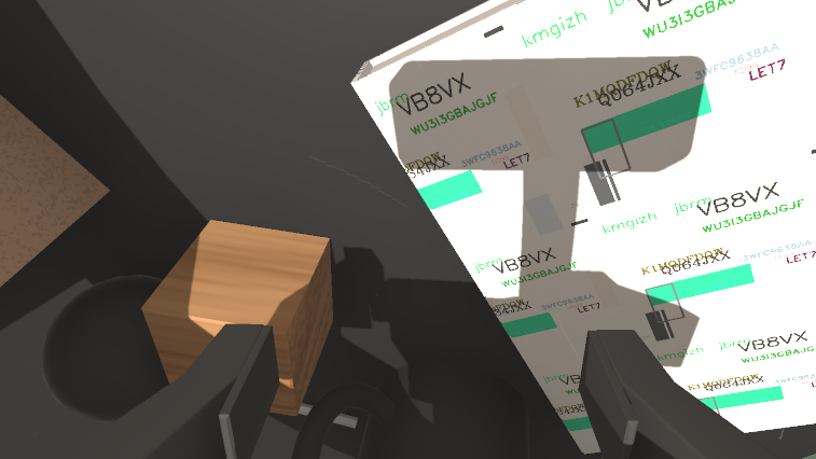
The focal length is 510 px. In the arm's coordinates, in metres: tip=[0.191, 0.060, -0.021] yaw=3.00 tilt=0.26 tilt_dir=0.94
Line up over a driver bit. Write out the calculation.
Driver bit: at (340, 420)
Where the gripper would land: (453, 214)
Offset right in the picture ≈ -0.054 m
Offset up in the picture ≈ -0.149 m
Picture right, in the arm's axes = (cos(yaw), sin(yaw)) = (cos(3.00), sin(3.00)) = (-0.990, 0.141)
Picture up, in the arm's axes = (-sin(yaw), cos(yaw)) = (-0.141, -0.990)
Move = offset right × picture right + offset up × picture up = -0.054 × (-0.990, 0.141) + (-0.149) × (-0.141, -0.990) = (0.074, 0.140) m
New position = tip + move = (0.191, 0.060) + (0.074, 0.140) = (0.265, 0.200) m
Distance to move = √(0.074² + 0.140²) = 0.158 m
Lined up already (within 0.02 m)? 0.158 ≥ 0.02, so no
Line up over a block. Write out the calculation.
Block: at (247, 293)
Where the gripper would land: (453, 214)
Offset right in the picture ≈ -0.066 m
Offset up in the picture ≈ -0.028 m
Picture right, in the arm's axes = (cos(yaw), sin(yaw)) = (cos(3.00), sin(3.00)) = (-0.990, 0.141)
Picture up, in the arm's axes = (-sin(yaw), cos(yaw)) = (-0.141, -0.990)
Move = offset right × picture right + offset up × picture up = -0.066 × (-0.990, 0.141) + (-0.028) × (-0.141, -0.990) = (0.069, 0.018) m
New position = tip + move = (0.191, 0.060) + (0.069, 0.018) = (0.260, 0.078) m
Distance to move = √(0.069² + 0.018²) = 0.071 m
Lined up already (within 0.02 m)? 0.071 ≥ 0.02, so no
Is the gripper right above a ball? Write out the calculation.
Ball: at (104, 350)
Where the gripper would land: (453, 214)
Offset right in the picture ≈ -0.118 m
Offset up in the picture ≈ -0.051 m
Picture right, in the arm's axes = (cos(yaw), sin(yaw)) = (cos(3.00), sin(3.00)) = (-0.990, 0.141)
Picture up, in the arm's axes = (-sin(yaw), cos(yaw)) = (-0.141, -0.990)
Move = offset right × picture right + offset up × picture up = -0.118 × (-0.990, 0.141) + (-0.051) × (-0.141, -0.990) = (0.124, 0.034) m
New position = tip + move = (0.191, 0.060) + (0.124, 0.034) = (0.315, 0.094) m
Distance to move = √(0.124² + 0.034²) = 0.129 m
Lined up (within 0.02 m)? 0.129 ≥ 0.02, so no
